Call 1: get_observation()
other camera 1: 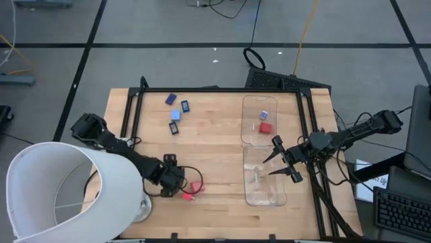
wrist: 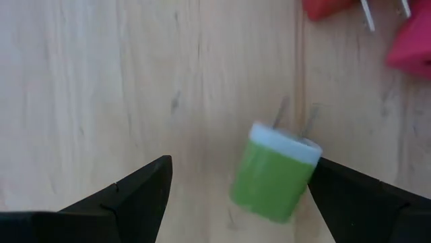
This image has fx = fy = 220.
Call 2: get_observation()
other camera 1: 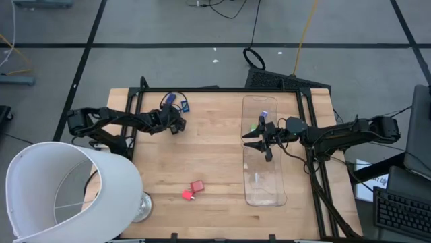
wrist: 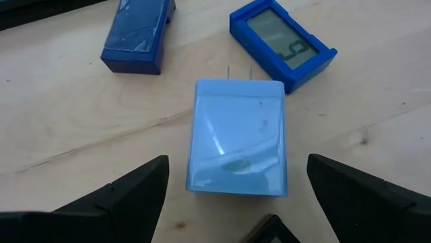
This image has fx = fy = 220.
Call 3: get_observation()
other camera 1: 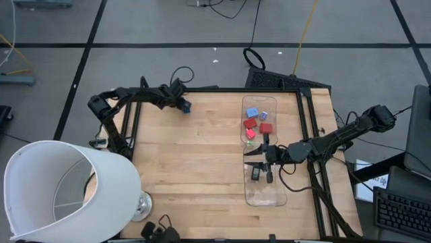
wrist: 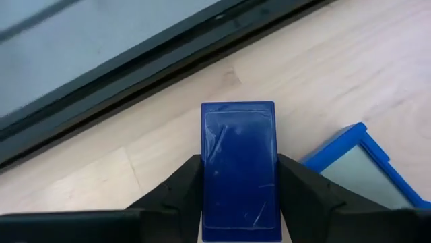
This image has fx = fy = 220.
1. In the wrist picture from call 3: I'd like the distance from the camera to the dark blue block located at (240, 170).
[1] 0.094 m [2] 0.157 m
1
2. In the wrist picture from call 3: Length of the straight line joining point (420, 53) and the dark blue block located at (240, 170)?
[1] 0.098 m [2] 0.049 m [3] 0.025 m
1
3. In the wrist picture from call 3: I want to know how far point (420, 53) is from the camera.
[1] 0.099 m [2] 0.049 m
1
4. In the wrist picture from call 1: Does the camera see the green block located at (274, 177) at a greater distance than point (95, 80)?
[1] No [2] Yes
1
